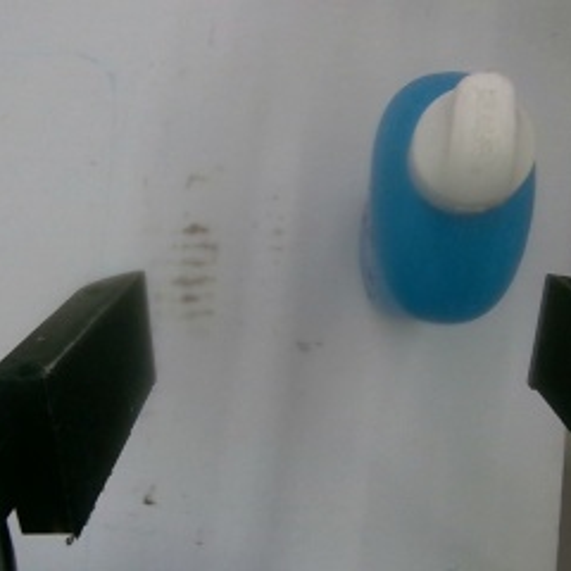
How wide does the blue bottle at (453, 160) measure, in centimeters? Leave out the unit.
5.0
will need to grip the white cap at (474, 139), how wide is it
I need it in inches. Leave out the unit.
1.3
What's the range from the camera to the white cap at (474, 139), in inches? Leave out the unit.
5.2
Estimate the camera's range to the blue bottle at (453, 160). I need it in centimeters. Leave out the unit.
13.6
